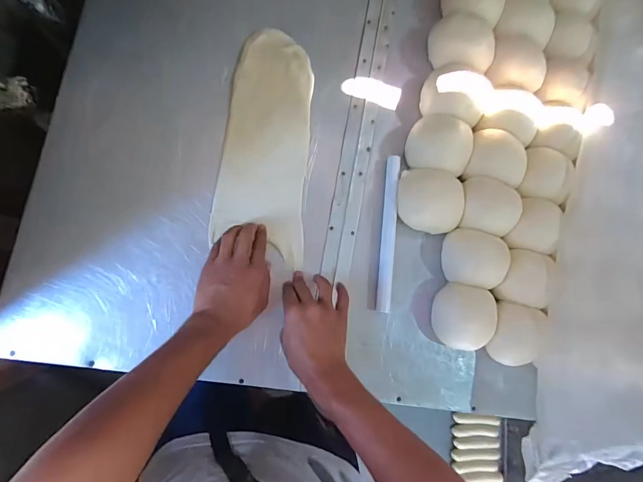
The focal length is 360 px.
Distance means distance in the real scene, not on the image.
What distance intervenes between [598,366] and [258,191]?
0.610 meters

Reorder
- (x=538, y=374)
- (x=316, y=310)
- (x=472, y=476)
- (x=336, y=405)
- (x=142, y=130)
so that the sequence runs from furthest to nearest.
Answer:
(x=472, y=476), (x=538, y=374), (x=142, y=130), (x=316, y=310), (x=336, y=405)

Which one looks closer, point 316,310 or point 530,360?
point 316,310

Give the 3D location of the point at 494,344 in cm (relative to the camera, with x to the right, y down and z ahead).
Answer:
(29.6, 17.7, 61.8)

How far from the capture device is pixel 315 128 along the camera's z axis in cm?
57.4

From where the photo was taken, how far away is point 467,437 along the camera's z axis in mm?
1459

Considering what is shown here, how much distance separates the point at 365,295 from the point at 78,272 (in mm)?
408

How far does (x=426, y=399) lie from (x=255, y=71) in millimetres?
586

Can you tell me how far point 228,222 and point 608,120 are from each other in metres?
0.648

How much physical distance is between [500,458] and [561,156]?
138.4 centimetres

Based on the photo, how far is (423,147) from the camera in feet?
1.894

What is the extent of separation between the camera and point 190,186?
0.528 metres

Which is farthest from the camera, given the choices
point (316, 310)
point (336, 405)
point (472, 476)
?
point (472, 476)

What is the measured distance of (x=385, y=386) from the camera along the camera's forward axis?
1.872 ft

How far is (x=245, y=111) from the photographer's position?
1.797ft

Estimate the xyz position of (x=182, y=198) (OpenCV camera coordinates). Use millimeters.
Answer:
(-202, -62, 523)

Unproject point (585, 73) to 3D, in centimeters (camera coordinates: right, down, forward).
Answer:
(45.4, -28.7, 62.2)

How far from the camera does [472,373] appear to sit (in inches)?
24.01

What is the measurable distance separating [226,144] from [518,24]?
21.73 inches

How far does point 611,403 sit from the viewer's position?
0.604 meters

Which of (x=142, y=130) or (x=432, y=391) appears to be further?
(x=432, y=391)

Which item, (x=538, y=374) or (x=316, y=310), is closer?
(x=316, y=310)

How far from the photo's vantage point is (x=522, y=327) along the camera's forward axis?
0.606 meters
